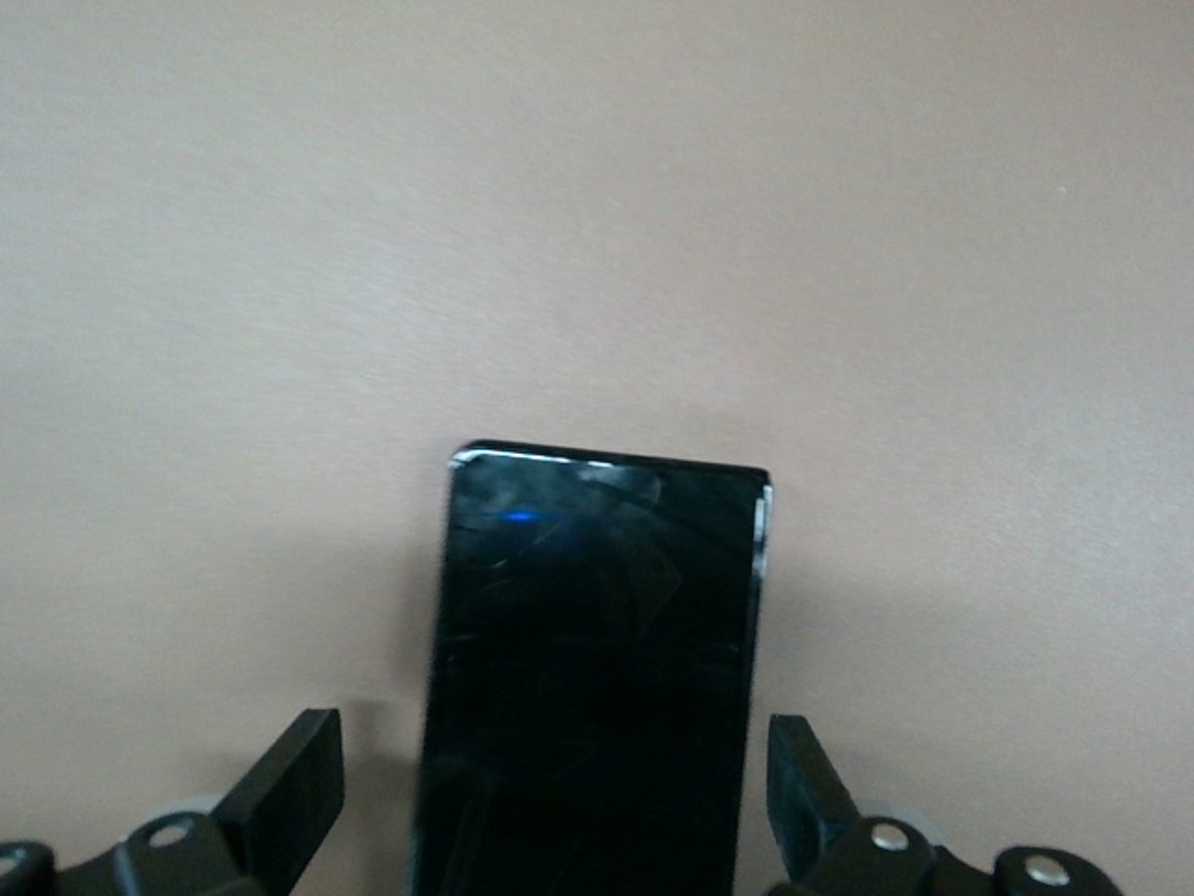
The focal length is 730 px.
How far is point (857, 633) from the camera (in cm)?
17.7
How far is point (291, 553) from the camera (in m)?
0.165
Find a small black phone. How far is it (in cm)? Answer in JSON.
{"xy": [599, 615], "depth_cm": 15.0}
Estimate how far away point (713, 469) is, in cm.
15.3
